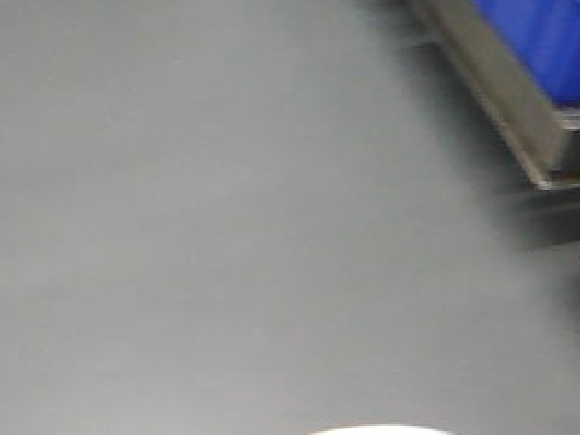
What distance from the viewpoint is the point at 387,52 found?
1.952 m

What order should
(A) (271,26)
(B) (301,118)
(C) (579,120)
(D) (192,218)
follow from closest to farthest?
(C) (579,120)
(D) (192,218)
(B) (301,118)
(A) (271,26)

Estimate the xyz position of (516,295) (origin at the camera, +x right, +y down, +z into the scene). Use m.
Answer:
(0.366, 0.126, 1.447)

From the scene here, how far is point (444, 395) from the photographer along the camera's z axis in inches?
51.64

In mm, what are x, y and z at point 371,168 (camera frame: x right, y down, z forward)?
(150, -90, 1680)

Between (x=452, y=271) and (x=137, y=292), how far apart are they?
0.510m

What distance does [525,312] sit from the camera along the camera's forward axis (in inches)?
55.94

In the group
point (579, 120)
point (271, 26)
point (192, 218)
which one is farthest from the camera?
point (271, 26)

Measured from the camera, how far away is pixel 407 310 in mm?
1429

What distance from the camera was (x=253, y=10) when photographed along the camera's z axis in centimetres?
208.2

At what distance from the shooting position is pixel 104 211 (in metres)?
1.612

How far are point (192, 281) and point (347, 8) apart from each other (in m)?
0.877

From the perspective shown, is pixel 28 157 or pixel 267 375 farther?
pixel 28 157

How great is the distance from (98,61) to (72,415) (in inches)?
34.52

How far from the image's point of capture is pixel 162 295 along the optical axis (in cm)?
146.3

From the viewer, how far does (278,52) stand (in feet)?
6.433

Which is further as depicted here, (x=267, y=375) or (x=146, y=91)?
(x=146, y=91)

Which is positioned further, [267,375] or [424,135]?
[424,135]

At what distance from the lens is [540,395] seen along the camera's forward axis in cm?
130.8

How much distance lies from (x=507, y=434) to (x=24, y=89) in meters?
1.168

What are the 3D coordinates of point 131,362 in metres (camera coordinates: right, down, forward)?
(-0.234, 0.216, 1.370)

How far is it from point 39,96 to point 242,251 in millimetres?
591

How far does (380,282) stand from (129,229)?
43.7 centimetres
